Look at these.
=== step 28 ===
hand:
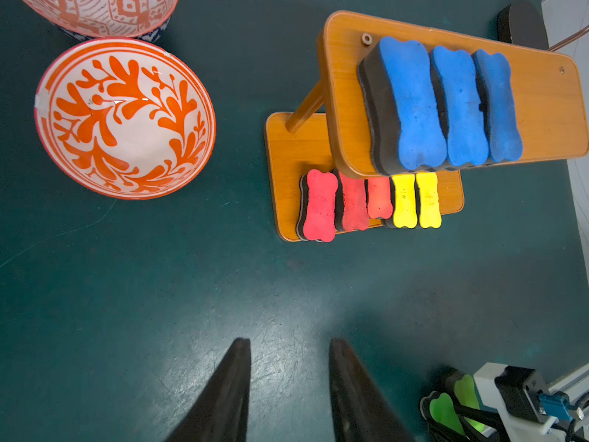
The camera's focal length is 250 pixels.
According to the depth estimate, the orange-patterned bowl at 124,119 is 21.1 centimetres from the camera.
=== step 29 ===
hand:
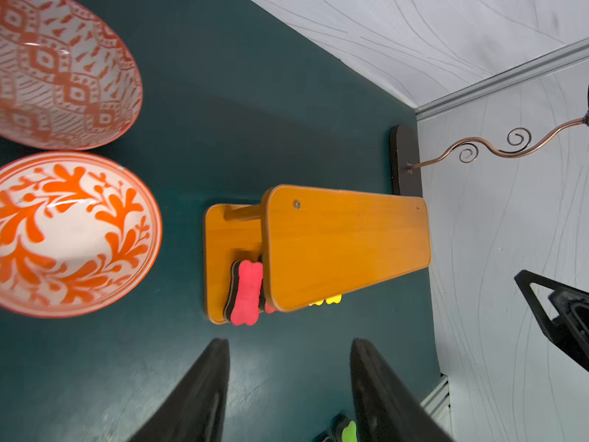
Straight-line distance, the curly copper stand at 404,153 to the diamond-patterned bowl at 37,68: 64.5 centimetres.
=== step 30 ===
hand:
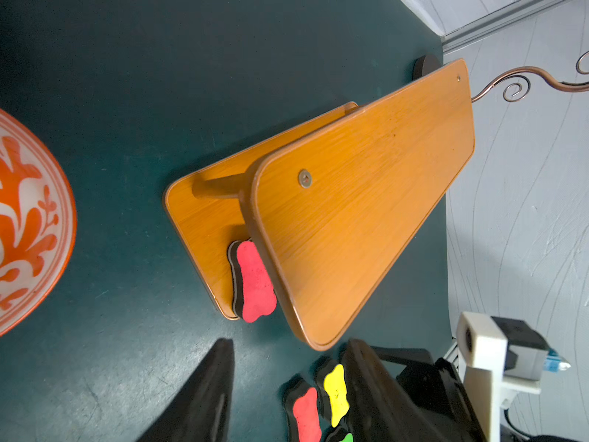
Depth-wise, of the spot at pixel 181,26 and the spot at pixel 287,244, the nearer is the spot at pixel 287,244.
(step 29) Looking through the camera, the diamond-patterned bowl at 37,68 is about 20.5 centimetres away.
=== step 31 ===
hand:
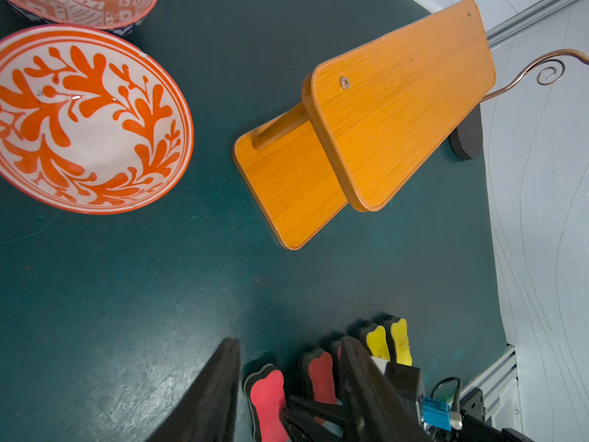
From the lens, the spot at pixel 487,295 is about 56.8 centimetres away.
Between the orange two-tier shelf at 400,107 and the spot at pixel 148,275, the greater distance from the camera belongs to the spot at pixel 148,275.
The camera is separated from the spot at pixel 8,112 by 14.5 centimetres.
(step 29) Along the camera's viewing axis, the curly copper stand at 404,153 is 61.7 centimetres out.
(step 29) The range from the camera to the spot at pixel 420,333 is 63.9 centimetres.
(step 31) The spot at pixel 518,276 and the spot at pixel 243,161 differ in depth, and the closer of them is the spot at pixel 243,161.
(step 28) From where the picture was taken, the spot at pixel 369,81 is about 14.3 centimetres away.
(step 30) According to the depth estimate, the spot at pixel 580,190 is 48.7 centimetres from the camera.
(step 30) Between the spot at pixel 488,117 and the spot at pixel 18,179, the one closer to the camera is the spot at pixel 18,179.
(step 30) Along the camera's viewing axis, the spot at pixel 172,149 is 20.7 centimetres out.
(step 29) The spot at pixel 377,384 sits 7.1 centimetres from the camera.
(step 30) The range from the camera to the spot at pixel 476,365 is 18.9 centimetres.
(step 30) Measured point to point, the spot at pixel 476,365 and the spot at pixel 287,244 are 18.4 centimetres apart.
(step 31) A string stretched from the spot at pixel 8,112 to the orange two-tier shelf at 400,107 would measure 25.8 centimetres.
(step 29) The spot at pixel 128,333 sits 24.7 centimetres from the camera.
